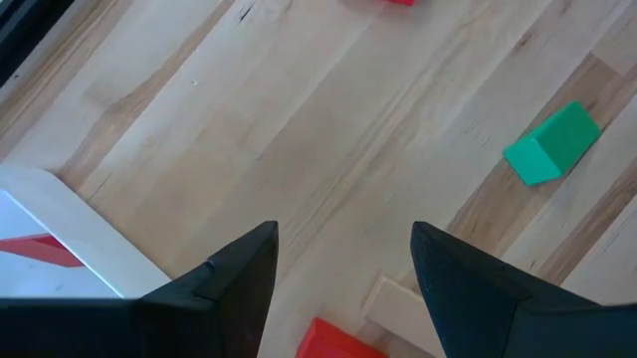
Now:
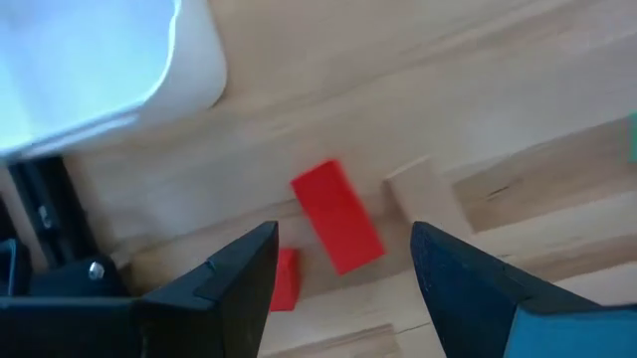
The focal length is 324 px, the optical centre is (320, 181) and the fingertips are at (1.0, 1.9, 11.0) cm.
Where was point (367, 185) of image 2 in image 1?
[354, 324]
